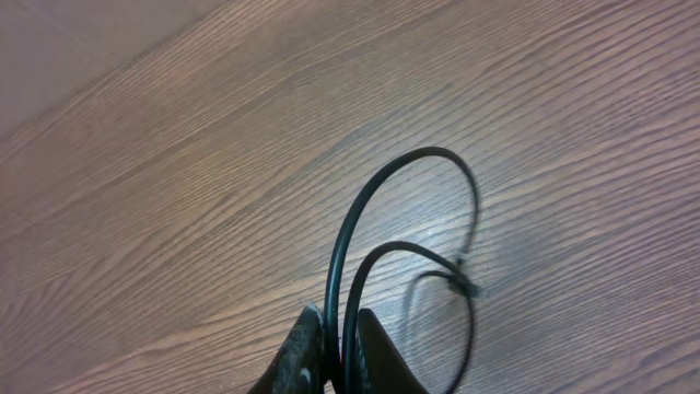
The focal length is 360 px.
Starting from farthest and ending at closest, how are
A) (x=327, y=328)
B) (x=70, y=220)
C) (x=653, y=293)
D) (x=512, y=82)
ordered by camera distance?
(x=70, y=220), (x=512, y=82), (x=653, y=293), (x=327, y=328)

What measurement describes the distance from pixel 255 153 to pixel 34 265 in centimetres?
33.2

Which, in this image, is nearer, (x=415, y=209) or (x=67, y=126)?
(x=415, y=209)

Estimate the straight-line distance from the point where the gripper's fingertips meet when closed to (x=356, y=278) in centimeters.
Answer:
24.5

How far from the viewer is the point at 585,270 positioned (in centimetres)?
29.5

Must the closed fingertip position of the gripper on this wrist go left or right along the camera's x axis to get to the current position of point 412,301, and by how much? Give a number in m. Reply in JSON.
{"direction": "right", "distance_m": 0.061}

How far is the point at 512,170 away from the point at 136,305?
0.426m

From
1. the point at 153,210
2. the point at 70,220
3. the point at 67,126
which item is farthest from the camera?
the point at 67,126

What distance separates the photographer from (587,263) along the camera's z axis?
0.969 ft

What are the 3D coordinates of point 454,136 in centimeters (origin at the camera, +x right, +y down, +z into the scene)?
(10.6, -5.8, 35.0)

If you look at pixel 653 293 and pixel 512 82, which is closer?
pixel 653 293

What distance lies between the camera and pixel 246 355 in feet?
1.159

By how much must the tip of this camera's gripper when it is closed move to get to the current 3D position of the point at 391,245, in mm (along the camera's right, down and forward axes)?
(43, 13, 247)

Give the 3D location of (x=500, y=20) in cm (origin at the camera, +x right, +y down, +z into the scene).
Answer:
(15.9, -18.2, 36.5)

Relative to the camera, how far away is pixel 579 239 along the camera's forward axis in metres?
0.301

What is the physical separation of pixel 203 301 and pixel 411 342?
22.1cm

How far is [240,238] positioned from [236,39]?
0.838 feet

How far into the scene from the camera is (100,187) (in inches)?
17.89

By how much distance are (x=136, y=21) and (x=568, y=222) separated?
1.783 ft

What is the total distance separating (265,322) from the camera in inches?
14.01

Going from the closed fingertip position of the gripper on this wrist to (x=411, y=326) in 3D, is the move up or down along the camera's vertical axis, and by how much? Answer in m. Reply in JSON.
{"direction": "down", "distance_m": 0.084}

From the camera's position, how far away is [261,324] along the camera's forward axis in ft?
1.169

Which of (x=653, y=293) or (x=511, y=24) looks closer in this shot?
(x=653, y=293)

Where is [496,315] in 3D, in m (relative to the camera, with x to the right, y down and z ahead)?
(0.129, 0.104, 0.304)

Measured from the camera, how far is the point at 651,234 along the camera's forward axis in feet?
0.946

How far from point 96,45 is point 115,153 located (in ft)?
0.471

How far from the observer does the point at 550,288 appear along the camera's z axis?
0.979ft
